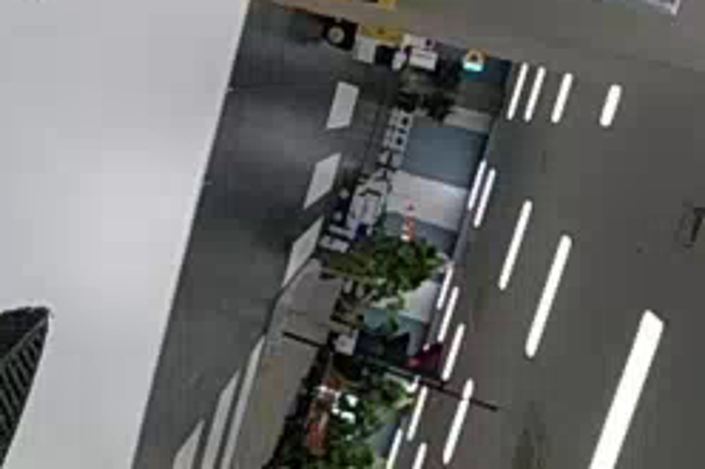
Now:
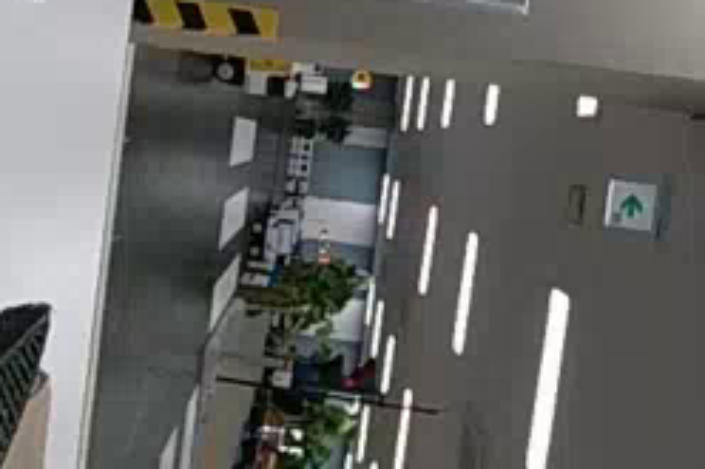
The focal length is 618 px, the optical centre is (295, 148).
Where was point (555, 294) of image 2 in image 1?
[648, 317]
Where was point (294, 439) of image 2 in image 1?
[348, 404]
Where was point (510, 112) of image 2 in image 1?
[631, 116]
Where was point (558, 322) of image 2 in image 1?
[646, 348]
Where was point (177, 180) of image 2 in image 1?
[273, 136]
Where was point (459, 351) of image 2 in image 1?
[531, 353]
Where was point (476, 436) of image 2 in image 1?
[534, 442]
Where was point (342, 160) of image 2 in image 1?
[439, 139]
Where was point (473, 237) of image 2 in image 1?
[566, 240]
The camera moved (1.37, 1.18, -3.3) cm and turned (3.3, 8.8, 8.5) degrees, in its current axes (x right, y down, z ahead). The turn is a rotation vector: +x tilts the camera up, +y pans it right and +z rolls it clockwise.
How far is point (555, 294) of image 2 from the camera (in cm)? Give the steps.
Match in image 1: (648, 317)
Lens distortion: small
Without the rotation = (648, 317) rotated by (-3.3, -8.8, -8.5) degrees = (557, 297)
Parallax in y = 297 - 294 = 3 px, too small to triangulate
Depth ≈ 408.0 cm
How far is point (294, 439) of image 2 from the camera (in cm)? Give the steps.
Match in image 1: (348, 404)
Lens distortion: small
Without the rotation = (348, 404) rotated by (-3.3, -8.8, -8.5) degrees = (294, 441)
Parallax in y = 441 - 439 = 2 px, too small to triangulate
Depth ≈ 939.1 cm
